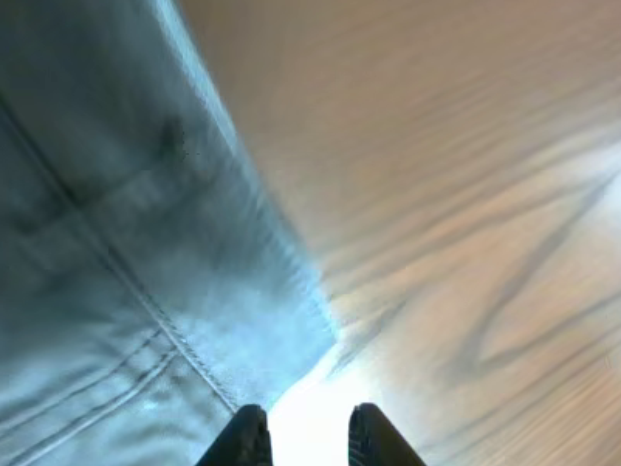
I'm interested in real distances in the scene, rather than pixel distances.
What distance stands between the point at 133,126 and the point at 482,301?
0.493 ft

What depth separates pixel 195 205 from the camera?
0.150 meters

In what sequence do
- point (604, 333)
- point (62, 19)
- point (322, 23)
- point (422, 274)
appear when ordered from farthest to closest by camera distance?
point (604, 333) > point (422, 274) > point (322, 23) > point (62, 19)

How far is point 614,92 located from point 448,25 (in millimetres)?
90

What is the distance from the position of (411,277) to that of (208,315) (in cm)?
7.7

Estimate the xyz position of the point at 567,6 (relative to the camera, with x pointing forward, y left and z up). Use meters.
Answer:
(0.192, -0.097, 0.085)

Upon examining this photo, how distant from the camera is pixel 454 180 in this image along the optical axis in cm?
18.9

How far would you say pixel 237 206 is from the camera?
0.510 ft

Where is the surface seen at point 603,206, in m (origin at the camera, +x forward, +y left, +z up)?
(0.225, -0.132, 0.012)

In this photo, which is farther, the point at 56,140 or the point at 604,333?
the point at 604,333

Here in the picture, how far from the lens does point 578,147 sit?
21.1cm

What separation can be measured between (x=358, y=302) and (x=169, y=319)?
0.067 metres

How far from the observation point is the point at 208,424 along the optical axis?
0.556 ft

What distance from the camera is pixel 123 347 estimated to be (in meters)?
0.153

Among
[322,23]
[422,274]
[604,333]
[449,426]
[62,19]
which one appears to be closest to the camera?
[62,19]

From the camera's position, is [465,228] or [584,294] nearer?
[465,228]

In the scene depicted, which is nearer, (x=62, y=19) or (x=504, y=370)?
(x=62, y=19)

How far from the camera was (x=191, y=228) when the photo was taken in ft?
0.498

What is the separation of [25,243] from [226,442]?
0.092 metres

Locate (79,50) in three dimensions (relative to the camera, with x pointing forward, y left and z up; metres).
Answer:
(0.127, 0.058, 0.046)

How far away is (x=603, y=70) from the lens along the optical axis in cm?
20.7

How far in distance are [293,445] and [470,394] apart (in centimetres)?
8.4

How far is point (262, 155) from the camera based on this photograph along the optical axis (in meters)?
0.157
